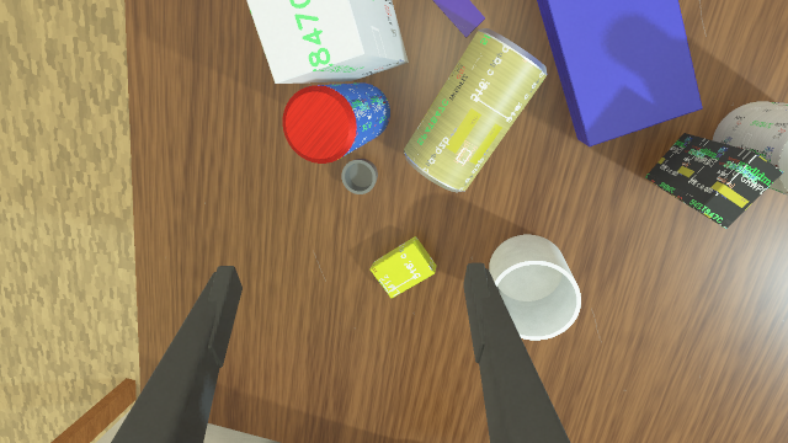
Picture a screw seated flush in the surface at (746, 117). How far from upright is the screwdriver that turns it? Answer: About 90 degrees
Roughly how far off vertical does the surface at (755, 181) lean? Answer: About 90 degrees
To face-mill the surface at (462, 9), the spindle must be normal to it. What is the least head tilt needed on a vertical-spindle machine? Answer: About 0 degrees
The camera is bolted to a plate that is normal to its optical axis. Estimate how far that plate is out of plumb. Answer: About 70 degrees
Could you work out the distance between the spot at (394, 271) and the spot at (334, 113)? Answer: About 0.197 m
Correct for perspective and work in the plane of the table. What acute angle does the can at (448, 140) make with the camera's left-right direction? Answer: About 58 degrees
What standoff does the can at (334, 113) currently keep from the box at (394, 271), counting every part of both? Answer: About 0.106 m
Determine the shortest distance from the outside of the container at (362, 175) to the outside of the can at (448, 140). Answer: About 0.039 m
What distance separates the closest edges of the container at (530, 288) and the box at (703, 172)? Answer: About 0.097 m
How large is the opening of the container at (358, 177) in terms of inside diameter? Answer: About 0.028 m
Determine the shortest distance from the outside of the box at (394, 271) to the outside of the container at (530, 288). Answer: About 0.052 m
